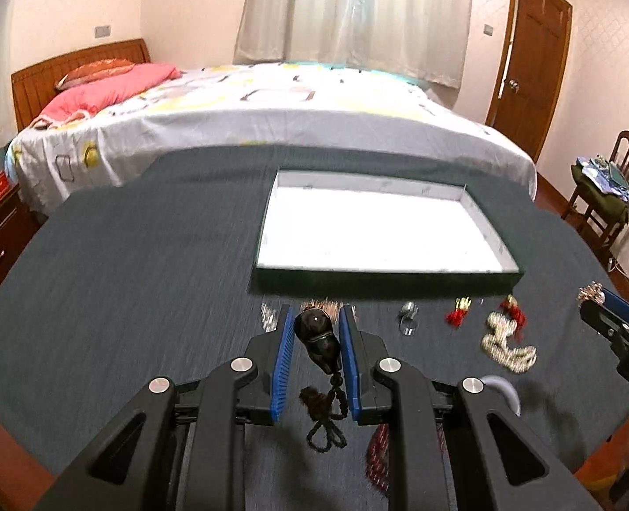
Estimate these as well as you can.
Along the camera's depth axis, how much farther is the spot at (535, 301) than the spot at (285, 450)? A rough figure will do. about 0.11 m
Along the camera's depth axis, how much farther is the spot at (423, 40) than the spot at (99, 215)? A rough figure will do. about 0.98 m
Along the camera's depth axis, how much farther is the spot at (318, 218) than the spot at (290, 333)? A rough figure will do. about 0.26 m
What's the distance to the spot at (419, 163) from the camera position? A rough figure will do. about 0.57 m
In the actual world, the spot at (99, 215) is how far from the spot at (419, 163)? A rough figure will do. about 0.66 m
In three-dimensional space, how far apart are the spot at (290, 333) and the spot at (285, 450)? A rough figure will do. about 0.13 m
